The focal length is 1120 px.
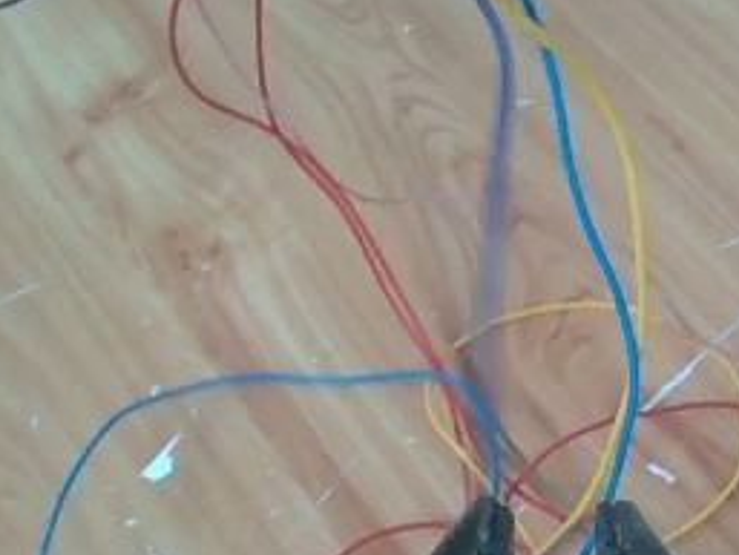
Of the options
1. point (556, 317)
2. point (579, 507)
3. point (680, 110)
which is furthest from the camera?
point (680, 110)

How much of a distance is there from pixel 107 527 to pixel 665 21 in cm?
28.6

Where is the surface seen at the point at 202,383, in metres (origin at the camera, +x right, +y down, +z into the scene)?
(-0.054, 0.036, 0.387)

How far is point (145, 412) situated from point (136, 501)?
3.2 centimetres

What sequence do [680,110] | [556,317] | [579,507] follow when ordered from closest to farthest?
[579,507] < [556,317] < [680,110]

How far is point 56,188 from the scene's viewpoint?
0.451m

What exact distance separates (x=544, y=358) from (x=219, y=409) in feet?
0.356

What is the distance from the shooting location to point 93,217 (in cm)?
43.9

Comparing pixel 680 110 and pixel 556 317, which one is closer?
pixel 556 317

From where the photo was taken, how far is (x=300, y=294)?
0.402 metres

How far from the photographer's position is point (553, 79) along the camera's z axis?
1.453 feet

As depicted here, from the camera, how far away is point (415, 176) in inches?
16.74

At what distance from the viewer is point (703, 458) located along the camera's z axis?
0.338 metres

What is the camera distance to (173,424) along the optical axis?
38.0cm

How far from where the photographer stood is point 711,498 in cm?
33.0

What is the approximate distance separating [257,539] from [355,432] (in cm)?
4.6

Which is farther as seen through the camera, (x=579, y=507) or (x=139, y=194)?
(x=139, y=194)

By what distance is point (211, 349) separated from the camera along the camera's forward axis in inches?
15.54

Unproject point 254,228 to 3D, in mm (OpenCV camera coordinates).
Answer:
(-40, -17, 423)

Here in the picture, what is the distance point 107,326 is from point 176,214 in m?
0.052

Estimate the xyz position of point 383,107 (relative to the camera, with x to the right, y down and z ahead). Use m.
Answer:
(0.007, -0.065, 0.448)

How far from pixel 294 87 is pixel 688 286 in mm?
179
